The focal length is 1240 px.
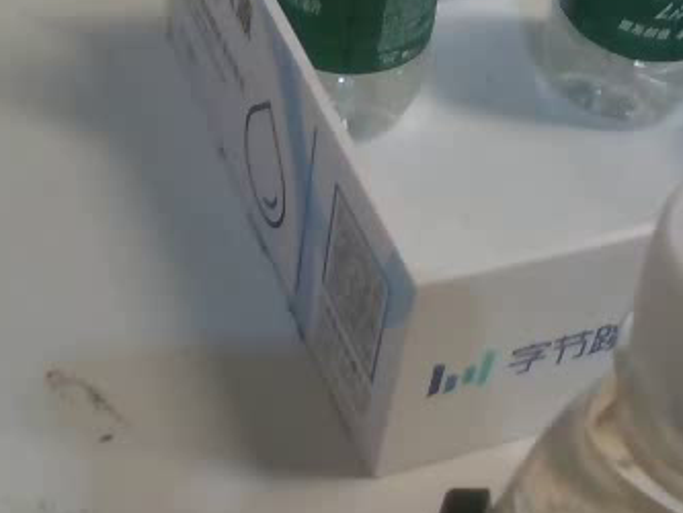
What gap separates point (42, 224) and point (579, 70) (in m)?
0.19

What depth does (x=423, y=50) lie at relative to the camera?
15.98 inches

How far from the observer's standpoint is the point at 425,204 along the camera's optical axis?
40.4cm

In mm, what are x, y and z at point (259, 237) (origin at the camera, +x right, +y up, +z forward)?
(-25, 6, 384)

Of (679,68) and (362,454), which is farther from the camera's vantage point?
(679,68)

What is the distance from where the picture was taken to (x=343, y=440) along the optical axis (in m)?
0.34

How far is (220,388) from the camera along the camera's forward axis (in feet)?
1.13

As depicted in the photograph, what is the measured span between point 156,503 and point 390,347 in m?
0.07

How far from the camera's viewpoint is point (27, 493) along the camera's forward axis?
1.033 feet

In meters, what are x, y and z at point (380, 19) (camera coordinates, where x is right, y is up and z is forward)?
(0.012, 0.071, 0.378)

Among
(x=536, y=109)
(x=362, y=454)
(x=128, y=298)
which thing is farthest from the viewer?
(x=536, y=109)

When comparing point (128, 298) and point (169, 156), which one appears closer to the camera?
point (128, 298)

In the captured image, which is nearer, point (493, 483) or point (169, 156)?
point (493, 483)

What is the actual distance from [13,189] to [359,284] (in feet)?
0.44

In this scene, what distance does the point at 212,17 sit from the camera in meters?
0.39

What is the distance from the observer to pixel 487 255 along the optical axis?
15.44 inches

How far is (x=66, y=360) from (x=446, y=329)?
0.11 m

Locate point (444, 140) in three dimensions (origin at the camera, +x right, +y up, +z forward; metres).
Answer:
(0.035, 0.040, 0.427)

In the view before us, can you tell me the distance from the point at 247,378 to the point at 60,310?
0.186 ft

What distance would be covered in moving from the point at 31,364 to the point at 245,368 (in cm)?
5.7

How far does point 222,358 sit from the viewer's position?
13.85 inches

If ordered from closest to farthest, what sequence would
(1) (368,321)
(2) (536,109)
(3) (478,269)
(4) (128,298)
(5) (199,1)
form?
(3) (478,269) < (1) (368,321) < (4) (128,298) < (5) (199,1) < (2) (536,109)

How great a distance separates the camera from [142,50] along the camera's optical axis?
0.44 meters
